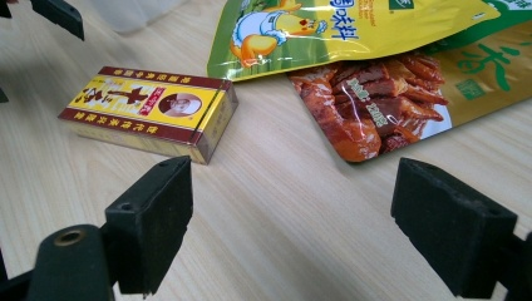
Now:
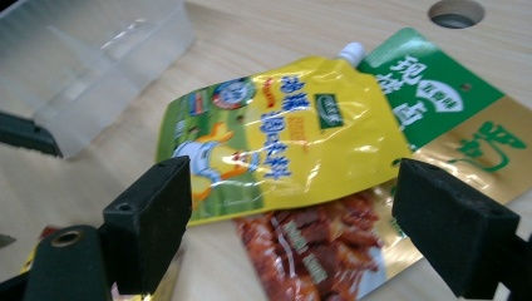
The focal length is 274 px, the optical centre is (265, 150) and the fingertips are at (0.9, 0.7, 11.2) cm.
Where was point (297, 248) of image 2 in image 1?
[361, 97]
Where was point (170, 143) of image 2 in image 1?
[234, 15]
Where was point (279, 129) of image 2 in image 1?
[348, 6]
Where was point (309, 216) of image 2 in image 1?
[373, 75]
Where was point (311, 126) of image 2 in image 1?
[381, 5]
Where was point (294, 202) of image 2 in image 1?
[361, 56]
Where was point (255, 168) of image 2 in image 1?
[323, 31]
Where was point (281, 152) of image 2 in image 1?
[349, 22]
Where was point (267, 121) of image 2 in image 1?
out of view
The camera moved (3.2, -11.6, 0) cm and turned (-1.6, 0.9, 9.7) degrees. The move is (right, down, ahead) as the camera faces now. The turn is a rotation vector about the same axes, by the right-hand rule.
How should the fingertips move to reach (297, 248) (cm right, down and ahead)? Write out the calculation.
Same point in image 1: (361, 97)
Lens distortion: small
Corrected for the turn = (361, 97) rotated by (1.6, -0.9, -9.7) degrees = (346, 74)
Parallax in y = 74 - 248 = -174 px
Pixels from centre = 74 - 150 = -76 px
Depth = (focal length * move down - pixels from centre * move ahead) / parallax = (274 * (-11.6) - (-76) * 0) / (-174) = (-3178.4 - 0) / (-174) = -3178.4 / (-174) = 18.3 cm
Right of the camera = (x - centre x) * depth / focal length = (297 - 265) * 18.3 / 274 = 2.1 cm
Down from the camera = (y - centre y) * depth / focal length = (248 - 150) * 18.3 / 274 = 6.5 cm
From the fingertips = (right, down, depth) - fingertips = (2.1, 6.5, 18.3) - (0.9, 0.7, 11.2) = (1.2, 5.8, 7.1) cm
Would the fingertips close on that exact spot? no
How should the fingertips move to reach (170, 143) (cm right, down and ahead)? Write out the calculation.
Same point in image 1: (234, 15)
Lens distortion: small
Corrected for the turn = (234, 15) rotated by (1.6, -0.9, -9.7) degrees = (206, 13)
Parallax in y = 13 - 143 = -130 px
Pixels from centre = 13 - 150 = -137 px
Depth = (focal length * move down - pixels from centre * move ahead) / parallax = (274 * (-11.6) - (-137) * 0) / (-130) = (-3178.4 - 0) / (-130) = -3178.4 / (-130) = 24.4 cm
Right of the camera = (x - centre x) * depth / focal length = (170 - 265) * 24.4 / 274 = -8.5 cm
Down from the camera = (y - centre y) * depth / focal length = (143 - 150) * 24.4 / 274 = -0.6 cm
From the fingertips = (right, down, depth) - fingertips = (-8.5, -0.6, 24.4) - (0.9, 0.7, 11.2) = (-9.4, -1.3, 13.2) cm
Would the fingertips close on that exact spot? no
